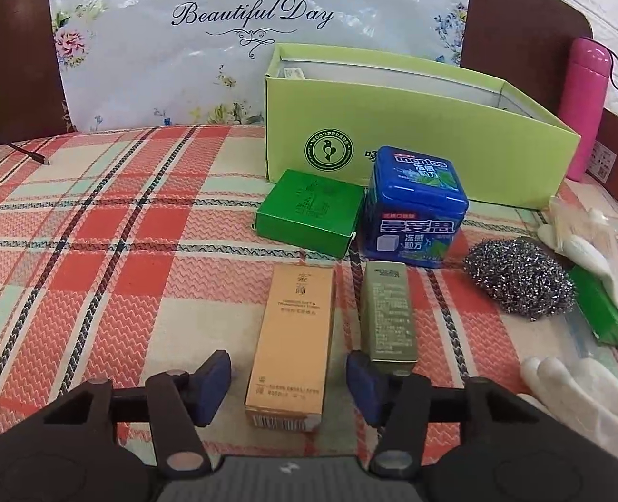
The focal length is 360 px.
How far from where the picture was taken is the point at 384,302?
168 mm

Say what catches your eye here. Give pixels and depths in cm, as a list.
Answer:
- tan carton (292, 345): 13.8 cm
- blue tin (413, 203): 19.2 cm

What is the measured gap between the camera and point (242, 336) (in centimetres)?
17.2

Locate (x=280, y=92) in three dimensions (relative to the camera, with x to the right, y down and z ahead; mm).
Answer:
(-18, -109, 226)

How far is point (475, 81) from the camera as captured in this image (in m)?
0.354

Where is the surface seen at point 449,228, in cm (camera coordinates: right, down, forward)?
(8.4, -1.4, 20.0)

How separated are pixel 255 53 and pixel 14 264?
1.035 feet

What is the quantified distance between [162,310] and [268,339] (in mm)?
74

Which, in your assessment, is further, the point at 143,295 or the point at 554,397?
the point at 143,295

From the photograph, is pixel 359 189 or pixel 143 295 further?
pixel 359 189

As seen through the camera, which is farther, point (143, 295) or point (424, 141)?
point (424, 141)

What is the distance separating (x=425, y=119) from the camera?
0.239m

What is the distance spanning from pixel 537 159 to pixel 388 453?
0.972ft

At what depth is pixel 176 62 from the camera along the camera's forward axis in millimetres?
342

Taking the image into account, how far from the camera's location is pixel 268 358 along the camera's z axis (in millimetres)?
134

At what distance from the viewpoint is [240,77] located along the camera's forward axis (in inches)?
14.28

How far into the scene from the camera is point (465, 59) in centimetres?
34.9

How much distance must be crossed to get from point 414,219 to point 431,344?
7.2 cm
